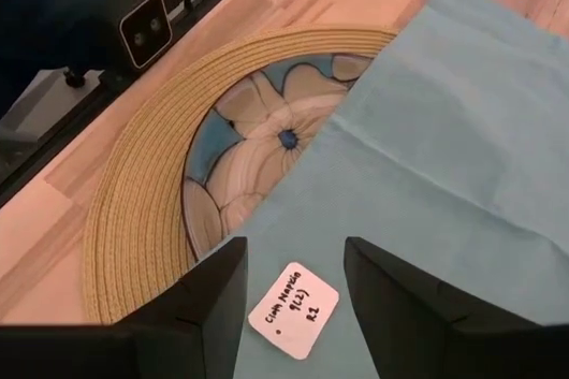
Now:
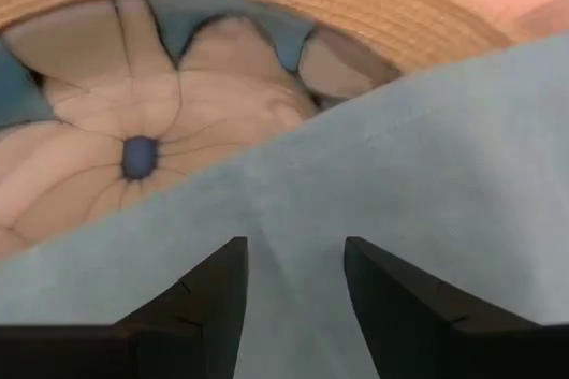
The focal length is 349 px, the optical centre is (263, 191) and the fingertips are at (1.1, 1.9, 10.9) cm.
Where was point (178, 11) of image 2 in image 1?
[276, 72]
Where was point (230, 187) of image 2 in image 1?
[337, 131]
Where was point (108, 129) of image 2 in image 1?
[268, 134]
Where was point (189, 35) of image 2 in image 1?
[283, 80]
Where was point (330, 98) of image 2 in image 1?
[351, 80]
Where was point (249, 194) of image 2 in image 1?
[347, 130]
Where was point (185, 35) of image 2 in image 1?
[282, 81]
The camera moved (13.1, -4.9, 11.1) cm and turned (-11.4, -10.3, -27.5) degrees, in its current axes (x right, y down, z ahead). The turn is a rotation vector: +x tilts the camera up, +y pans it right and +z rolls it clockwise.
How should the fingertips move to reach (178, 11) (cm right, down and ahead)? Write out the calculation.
In image 1: (276, 72)
Lens distortion: small
Corrected for the turn = (276, 72) rotated by (11.4, 10.3, 27.5) degrees = (421, 23)
Shift in x = 421 - 178 = 243 px
Pixels from centre = 421 - 263 = 158 px
Depth = (focal length * move right - pixels from centre * move ahead) / shift = (349 * 13.1 - 158 * 11.1) / 243 = (4571.9 - 1753.8) / 243 = 2818.1 / 243 = 11.6 cm
Right of the camera = (x - centre x) * depth / focal length = (178 - 263) * 11.6 / 349 = -2.8 cm
Down from the camera = (y - centre y) * depth / focal length = (11 - 191) * 11.6 / 349 = -6.0 cm
Offset = (right, down, depth) - fingertips = (-2.8, -6.0, 11.6) - (1.1, 1.9, 10.9) = (-3.9, -7.9, 0.7) cm
Between the fingers? no
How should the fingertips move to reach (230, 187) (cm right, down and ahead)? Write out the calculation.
In image 1: (337, 131)
Lens distortion: small
Corrected for the turn = (337, 131) rotated by (11.4, 10.3, 27.5) degrees = (448, 115)
Shift in x = 448 - 230 = 218 px
Pixels from centre = 448 - 263 = 185 px
Depth = (focal length * move right - pixels from centre * move ahead) / shift = (349 * 13.1 - 185 * 11.1) / 218 = (4571.9 - 2053.5) / 218 = 2518.4 / 218 = 11.6 cm
Right of the camera = (x - centre x) * depth / focal length = (230 - 263) * 11.6 / 349 = -1.1 cm
Down from the camera = (y - centre y) * depth / focal length = (187 - 191) * 11.6 / 349 = -0.1 cm
Offset = (right, down, depth) - fingertips = (-1.1, -0.1, 11.6) - (1.1, 1.9, 10.9) = (-2.2, -2.0, 0.7) cm
Between the fingers? maybe
